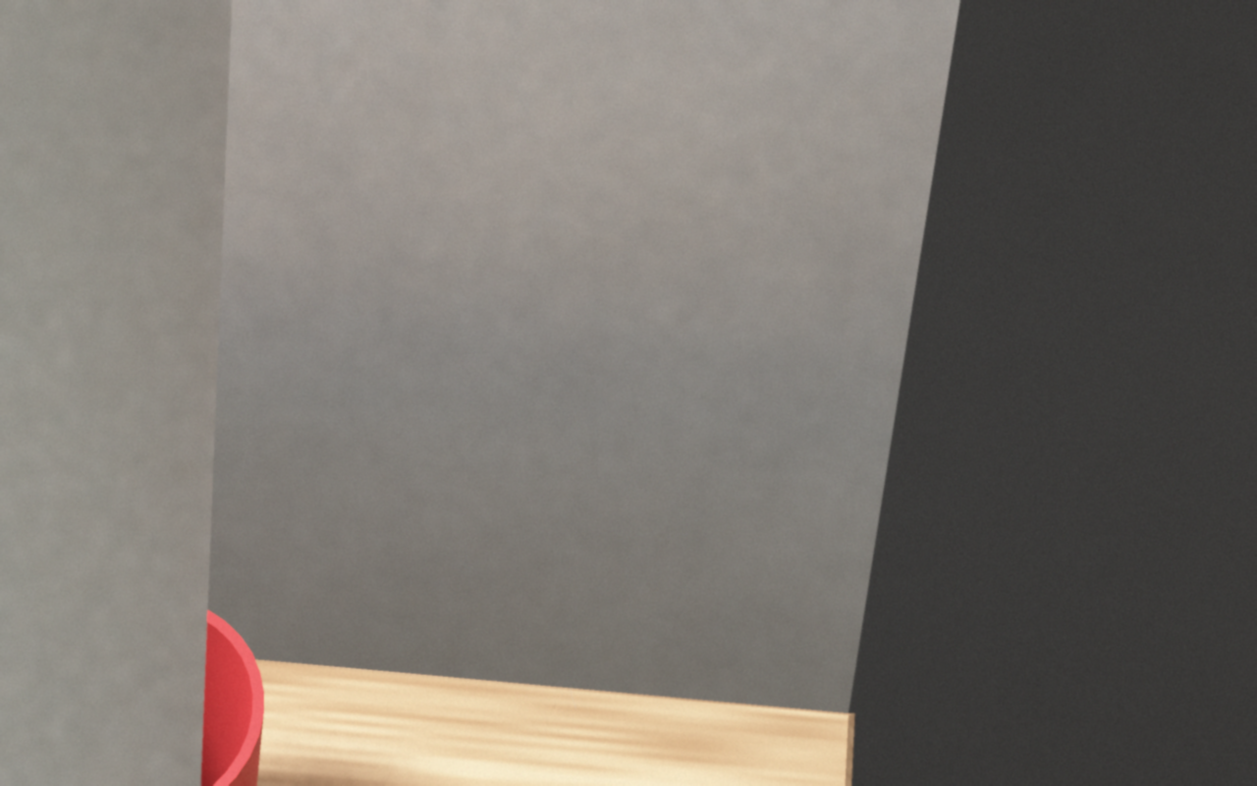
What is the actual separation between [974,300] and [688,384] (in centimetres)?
105.5

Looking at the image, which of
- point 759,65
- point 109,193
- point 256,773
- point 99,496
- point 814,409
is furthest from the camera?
point 814,409

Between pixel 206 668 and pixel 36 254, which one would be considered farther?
pixel 206 668

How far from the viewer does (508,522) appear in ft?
3.071

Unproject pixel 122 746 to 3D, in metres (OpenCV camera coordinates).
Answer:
(-0.059, 0.041, 0.301)

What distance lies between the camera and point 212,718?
71.6cm

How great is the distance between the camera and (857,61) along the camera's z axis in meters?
0.746

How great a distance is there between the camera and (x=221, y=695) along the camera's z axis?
0.705 metres

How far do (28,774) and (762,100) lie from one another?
1.628 feet

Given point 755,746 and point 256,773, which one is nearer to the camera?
point 256,773

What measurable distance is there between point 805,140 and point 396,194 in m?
0.131

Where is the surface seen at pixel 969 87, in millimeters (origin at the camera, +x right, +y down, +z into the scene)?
(268, -239, 2033)

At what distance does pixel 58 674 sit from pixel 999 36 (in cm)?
185.0

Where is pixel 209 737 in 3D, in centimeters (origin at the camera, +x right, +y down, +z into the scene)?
(-11.7, 9.6, 72.3)

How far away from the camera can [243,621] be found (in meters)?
1.003

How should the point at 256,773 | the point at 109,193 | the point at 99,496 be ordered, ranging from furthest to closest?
the point at 256,773 > the point at 99,496 > the point at 109,193

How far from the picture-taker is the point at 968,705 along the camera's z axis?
5.485 feet

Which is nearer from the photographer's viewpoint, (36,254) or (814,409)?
(36,254)

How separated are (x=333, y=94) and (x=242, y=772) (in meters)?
0.219

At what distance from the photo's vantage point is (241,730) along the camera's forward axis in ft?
2.301

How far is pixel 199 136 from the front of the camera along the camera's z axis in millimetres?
247

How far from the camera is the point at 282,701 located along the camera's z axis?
2.518ft
